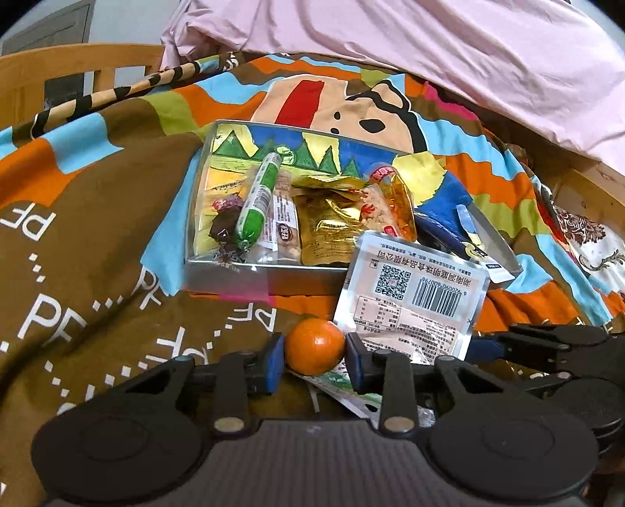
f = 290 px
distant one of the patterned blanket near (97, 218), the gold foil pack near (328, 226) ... The gold foil pack
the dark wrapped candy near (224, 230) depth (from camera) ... 0.19 meters
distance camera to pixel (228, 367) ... 0.09 meters
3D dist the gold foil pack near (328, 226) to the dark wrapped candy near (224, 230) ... 0.08 meters
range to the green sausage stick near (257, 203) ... 0.18 meters
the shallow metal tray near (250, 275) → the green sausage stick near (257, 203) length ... 0.05 meters
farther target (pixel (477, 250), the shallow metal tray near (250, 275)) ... Pixel (477, 250)
